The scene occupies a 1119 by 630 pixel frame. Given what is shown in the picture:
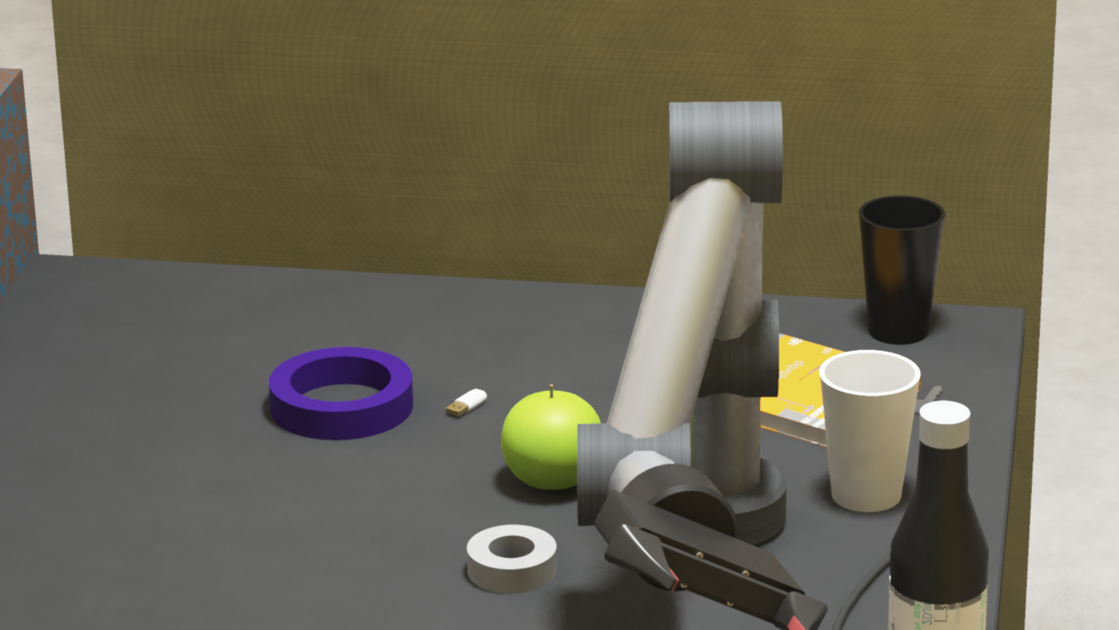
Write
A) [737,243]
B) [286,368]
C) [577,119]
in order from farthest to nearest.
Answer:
1. [577,119]
2. [286,368]
3. [737,243]

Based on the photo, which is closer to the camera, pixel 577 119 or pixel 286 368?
pixel 286 368

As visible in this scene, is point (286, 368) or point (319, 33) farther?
point (319, 33)

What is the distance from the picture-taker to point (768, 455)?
8.126 ft

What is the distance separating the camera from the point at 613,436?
2.211 meters

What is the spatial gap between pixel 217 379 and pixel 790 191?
54.5 centimetres

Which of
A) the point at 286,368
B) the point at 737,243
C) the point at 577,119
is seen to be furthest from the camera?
the point at 577,119

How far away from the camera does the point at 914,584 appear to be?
2057mm

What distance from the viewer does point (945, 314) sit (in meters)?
2.685

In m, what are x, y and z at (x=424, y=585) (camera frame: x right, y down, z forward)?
(-0.092, 0.185, 2.314)

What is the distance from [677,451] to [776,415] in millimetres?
312

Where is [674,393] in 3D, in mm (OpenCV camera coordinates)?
(75, 52, 2215)

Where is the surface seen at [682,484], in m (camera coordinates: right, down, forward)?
(0.077, 0.107, 2.122)

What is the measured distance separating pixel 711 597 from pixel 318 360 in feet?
1.920

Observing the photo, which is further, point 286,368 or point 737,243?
point 286,368

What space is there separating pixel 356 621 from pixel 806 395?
0.437 m

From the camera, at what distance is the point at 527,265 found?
9.598 ft

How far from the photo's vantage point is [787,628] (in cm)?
207.1

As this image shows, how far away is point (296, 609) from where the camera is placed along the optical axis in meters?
2.288

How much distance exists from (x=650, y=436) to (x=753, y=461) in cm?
15.9

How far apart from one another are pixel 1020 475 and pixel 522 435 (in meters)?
0.687

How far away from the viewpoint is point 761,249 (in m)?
2.282

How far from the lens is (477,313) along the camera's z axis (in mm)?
2701
